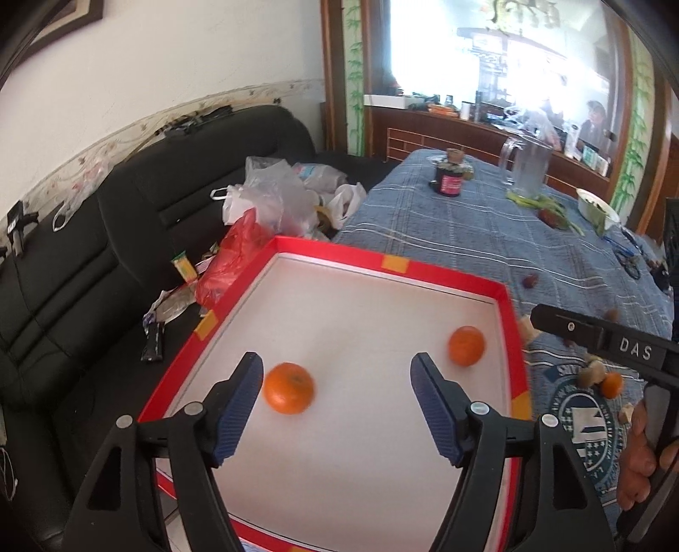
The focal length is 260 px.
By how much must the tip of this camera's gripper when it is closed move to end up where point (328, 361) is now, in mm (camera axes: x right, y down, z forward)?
(-6, 23, 72)

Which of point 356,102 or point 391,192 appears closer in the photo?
point 391,192

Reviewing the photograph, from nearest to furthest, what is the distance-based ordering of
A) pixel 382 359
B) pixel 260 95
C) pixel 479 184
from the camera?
1. pixel 382 359
2. pixel 479 184
3. pixel 260 95

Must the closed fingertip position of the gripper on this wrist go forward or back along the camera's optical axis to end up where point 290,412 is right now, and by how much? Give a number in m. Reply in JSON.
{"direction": "forward", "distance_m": 0.025}

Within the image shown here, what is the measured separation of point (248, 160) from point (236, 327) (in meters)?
0.713

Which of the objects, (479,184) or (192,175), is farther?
(192,175)

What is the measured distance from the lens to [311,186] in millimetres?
928

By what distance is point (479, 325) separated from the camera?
23.2 centimetres

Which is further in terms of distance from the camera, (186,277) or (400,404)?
(186,277)

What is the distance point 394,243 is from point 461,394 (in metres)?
0.272

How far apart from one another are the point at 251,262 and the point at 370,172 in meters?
1.027

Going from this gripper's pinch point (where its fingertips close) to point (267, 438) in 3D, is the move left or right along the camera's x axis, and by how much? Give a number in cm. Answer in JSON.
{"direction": "left", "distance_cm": 4.7}

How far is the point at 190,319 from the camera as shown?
66.5cm

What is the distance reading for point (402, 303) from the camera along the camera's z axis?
251 millimetres

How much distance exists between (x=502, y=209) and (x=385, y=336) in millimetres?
391

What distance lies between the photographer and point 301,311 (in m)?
0.241

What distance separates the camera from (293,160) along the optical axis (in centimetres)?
112.7

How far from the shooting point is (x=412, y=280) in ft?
0.886

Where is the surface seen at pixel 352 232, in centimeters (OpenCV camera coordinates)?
(2.0, -7.3, 34.5)

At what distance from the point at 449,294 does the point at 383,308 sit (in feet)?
0.267

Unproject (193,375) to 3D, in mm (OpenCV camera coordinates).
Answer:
(-115, 70, 179)

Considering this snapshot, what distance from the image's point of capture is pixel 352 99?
1.216 meters

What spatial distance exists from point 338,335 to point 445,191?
1.229ft

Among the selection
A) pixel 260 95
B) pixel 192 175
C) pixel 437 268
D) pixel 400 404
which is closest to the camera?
pixel 400 404

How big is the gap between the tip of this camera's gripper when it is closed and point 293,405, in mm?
53

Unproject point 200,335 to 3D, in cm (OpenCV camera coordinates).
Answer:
(-10.8, 3.7, 18.5)

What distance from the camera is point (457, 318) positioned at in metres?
0.238
